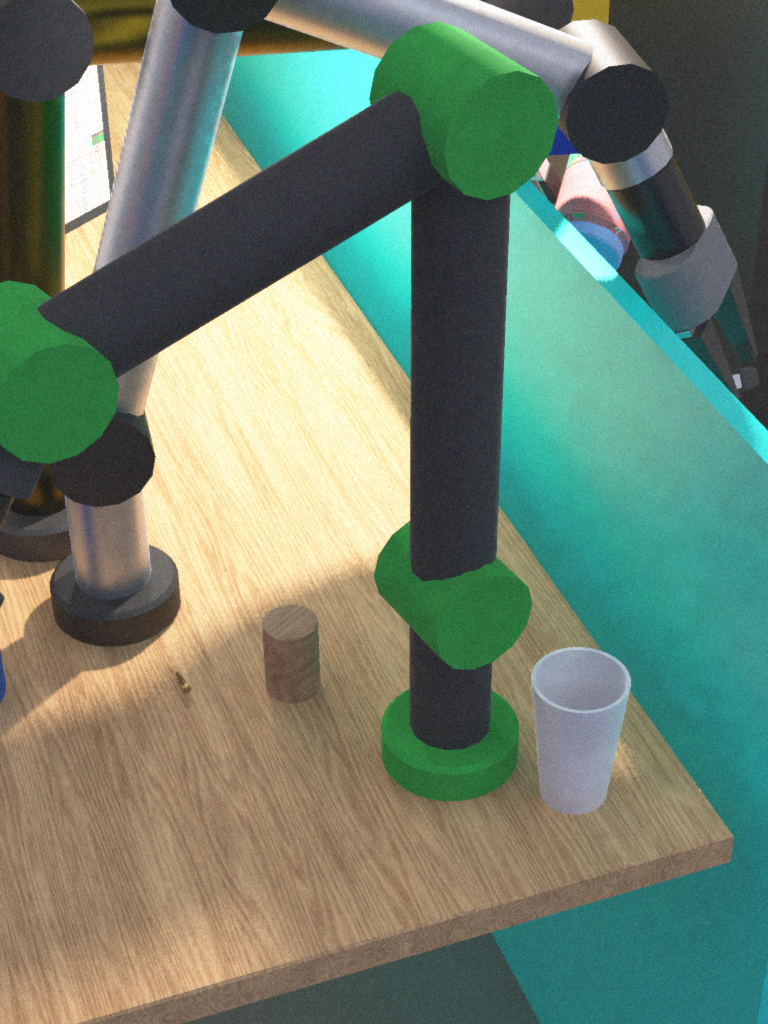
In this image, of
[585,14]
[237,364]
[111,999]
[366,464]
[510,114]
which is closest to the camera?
[510,114]

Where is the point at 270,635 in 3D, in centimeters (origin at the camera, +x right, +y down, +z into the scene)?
(-8.7, 9.4, 145.4)

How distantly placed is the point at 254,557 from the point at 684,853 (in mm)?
474

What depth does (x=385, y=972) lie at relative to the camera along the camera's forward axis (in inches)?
83.11

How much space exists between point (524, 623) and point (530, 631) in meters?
0.222

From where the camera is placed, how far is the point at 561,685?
138.4cm

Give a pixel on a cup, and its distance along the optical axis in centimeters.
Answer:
(577, 734), 133.1 centimeters

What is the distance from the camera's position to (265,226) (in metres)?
1.100

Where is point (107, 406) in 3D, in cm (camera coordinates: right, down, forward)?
(-16.3, -6.2, 112.2)

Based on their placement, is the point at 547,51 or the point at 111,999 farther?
the point at 547,51

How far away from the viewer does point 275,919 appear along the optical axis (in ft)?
4.303

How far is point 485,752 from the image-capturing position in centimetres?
139.2

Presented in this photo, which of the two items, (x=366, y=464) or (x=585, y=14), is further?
(x=585, y=14)

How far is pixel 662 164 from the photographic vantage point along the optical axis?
4.800 ft

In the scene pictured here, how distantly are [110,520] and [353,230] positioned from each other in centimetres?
45.5

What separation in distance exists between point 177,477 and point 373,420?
0.200m

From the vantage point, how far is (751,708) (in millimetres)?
1392

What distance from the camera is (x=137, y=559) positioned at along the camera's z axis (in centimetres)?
153.0
